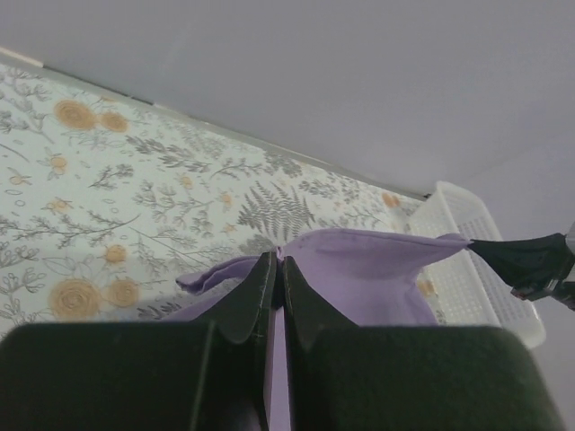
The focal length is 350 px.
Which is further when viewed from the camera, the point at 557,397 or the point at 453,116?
the point at 557,397

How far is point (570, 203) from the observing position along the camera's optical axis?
2.519 feet

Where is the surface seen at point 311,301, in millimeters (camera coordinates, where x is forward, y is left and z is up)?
(92, -8, -21)

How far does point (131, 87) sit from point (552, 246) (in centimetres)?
55.4

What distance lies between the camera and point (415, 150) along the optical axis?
28.93 inches

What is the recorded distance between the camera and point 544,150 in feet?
2.674

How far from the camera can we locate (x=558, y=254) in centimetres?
40.8

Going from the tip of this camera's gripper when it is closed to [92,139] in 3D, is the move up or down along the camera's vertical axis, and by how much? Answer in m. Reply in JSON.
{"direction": "up", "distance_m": 0.103}

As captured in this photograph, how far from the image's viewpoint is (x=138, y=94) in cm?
46.0

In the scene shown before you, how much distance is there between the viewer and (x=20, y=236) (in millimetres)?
293

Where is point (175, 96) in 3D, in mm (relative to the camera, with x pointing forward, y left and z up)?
(477, 143, 166)

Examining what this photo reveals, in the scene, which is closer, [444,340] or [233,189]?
[444,340]

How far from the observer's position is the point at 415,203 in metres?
0.872

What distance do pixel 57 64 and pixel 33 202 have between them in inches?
7.36

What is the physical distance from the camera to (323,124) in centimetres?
59.6

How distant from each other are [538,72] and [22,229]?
0.757m

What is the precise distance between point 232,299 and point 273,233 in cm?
40.2

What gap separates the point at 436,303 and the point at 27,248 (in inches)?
27.24

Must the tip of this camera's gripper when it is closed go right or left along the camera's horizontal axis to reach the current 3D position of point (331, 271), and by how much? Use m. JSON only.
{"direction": "right", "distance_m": 0.076}

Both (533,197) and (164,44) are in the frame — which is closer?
(164,44)

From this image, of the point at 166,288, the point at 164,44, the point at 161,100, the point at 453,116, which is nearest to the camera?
the point at 166,288

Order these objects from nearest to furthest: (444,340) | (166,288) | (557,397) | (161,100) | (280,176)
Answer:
(444,340)
(166,288)
(161,100)
(280,176)
(557,397)

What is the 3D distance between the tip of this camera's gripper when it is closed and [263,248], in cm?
32.3

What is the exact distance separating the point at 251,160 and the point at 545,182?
713mm

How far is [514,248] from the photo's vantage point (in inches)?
17.93

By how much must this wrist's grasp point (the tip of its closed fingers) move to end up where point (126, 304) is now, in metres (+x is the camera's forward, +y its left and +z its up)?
(0.175, 0.142, -0.062)

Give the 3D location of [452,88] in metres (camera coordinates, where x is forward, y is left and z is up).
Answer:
(0.579, -0.285, 0.216)
